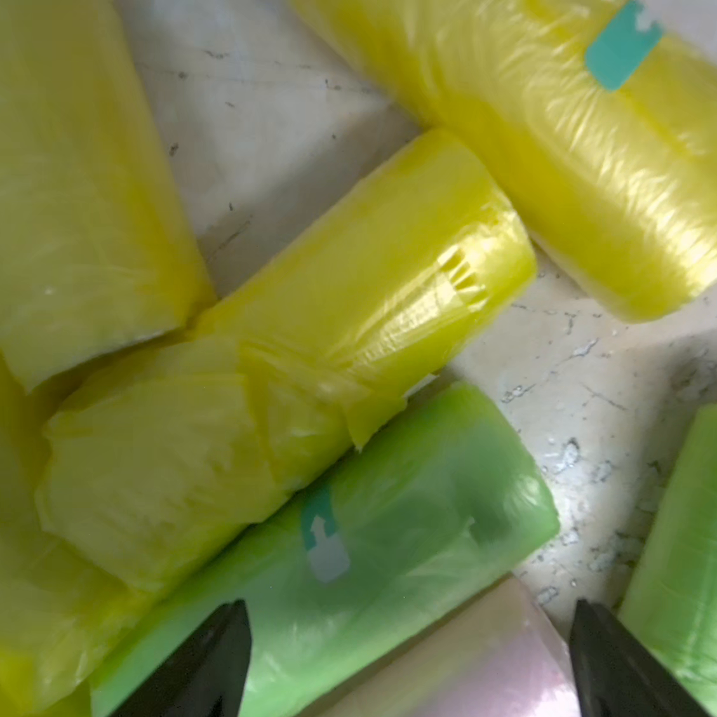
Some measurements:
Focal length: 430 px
Which vertical edge of the frame is not the closest one to the pink roll at (478, 696), left or right?
1) left
2) right

1

From the point of view of a person staring straight into this camera, is the pink roll at (478, 696) toward their left or right?
1) left
2) right

1

